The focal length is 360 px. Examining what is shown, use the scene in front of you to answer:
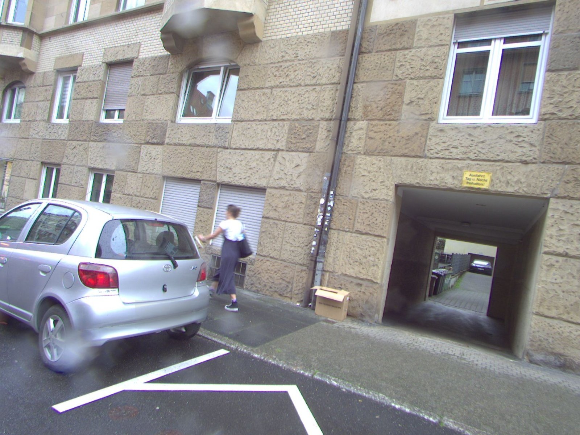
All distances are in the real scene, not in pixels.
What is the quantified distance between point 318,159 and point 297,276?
2243mm

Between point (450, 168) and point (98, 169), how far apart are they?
984 cm

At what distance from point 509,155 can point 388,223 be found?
2.03 meters

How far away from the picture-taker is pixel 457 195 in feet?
21.0

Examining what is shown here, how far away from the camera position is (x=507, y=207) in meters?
6.73

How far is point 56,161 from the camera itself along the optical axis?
11.9m

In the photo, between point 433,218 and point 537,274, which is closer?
point 537,274

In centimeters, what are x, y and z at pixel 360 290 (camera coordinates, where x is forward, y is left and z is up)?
(634, -125, -126)

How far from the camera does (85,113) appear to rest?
11.3 m

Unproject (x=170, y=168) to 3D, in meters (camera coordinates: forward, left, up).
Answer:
(9.09, 3.03, 1.19)

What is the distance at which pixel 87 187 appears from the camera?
36.2ft

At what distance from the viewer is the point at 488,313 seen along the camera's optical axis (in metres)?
13.3

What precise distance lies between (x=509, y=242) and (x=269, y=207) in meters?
10.4

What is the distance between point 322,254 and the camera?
6624 millimetres

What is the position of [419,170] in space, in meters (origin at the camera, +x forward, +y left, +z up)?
(6.05, -2.17, 0.76)

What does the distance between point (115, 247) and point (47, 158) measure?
436 inches

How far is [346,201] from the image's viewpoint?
6607 millimetres

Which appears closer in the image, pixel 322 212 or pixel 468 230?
pixel 322 212

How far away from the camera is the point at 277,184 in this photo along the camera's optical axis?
7418 millimetres

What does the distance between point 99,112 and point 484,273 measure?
33147mm

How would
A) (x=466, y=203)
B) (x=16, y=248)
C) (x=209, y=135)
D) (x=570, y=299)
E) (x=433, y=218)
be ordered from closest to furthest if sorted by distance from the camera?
(x=16, y=248) → (x=570, y=299) → (x=466, y=203) → (x=209, y=135) → (x=433, y=218)

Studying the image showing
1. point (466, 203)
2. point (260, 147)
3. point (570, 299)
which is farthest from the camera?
point (260, 147)

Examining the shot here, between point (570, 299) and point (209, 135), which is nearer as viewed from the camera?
point (570, 299)
